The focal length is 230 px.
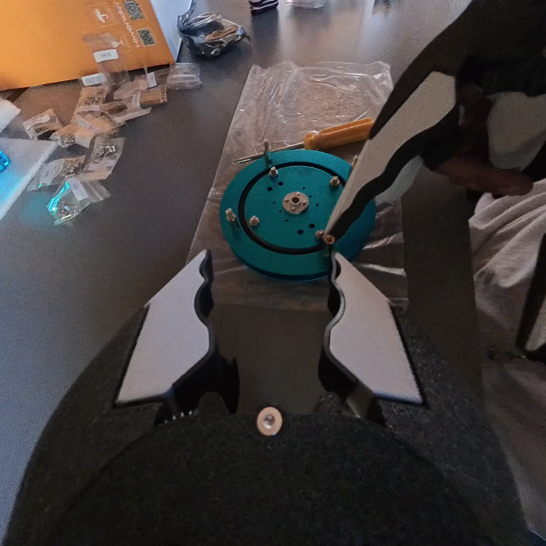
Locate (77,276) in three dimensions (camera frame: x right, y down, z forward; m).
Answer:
(-0.172, 0.003, 0.201)

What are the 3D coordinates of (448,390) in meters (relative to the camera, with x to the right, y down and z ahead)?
(0.047, 0.032, 0.062)

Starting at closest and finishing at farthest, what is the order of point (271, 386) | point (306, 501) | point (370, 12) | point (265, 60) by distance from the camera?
point (306, 501), point (271, 386), point (265, 60), point (370, 12)

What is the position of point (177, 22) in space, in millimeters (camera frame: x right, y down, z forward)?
(-128, -338, 308)

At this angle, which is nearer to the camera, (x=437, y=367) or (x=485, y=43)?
(x=437, y=367)

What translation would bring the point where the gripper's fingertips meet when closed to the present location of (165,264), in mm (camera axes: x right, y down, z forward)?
(-93, 7, 45)

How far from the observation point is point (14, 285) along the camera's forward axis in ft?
0.667

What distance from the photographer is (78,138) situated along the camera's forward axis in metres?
0.265

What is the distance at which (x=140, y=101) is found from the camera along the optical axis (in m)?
0.289

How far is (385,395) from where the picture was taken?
0.061 m

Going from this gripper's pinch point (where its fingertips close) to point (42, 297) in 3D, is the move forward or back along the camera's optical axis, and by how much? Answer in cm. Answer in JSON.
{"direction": "forward", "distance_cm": 4.3}

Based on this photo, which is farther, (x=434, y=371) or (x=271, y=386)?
(x=271, y=386)

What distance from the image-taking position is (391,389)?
62mm

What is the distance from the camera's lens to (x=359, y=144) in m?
0.231

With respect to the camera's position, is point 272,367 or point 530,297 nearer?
point 530,297

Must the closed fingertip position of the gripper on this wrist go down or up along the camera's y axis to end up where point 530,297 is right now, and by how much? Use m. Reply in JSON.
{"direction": "down", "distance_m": 0.024}

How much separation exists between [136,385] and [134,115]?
32.9 centimetres

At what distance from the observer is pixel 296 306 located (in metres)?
0.172

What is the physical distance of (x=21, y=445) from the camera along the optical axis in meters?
0.152

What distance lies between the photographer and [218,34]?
0.313 meters

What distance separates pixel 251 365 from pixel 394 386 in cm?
11.3

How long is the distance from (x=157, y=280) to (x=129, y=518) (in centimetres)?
17.3

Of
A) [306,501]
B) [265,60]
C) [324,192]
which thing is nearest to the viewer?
[306,501]

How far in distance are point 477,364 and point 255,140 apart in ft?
0.881

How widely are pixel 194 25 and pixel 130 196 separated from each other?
0.274 metres

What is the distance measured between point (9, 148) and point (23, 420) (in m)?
0.315

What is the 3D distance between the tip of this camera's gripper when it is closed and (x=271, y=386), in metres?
0.090
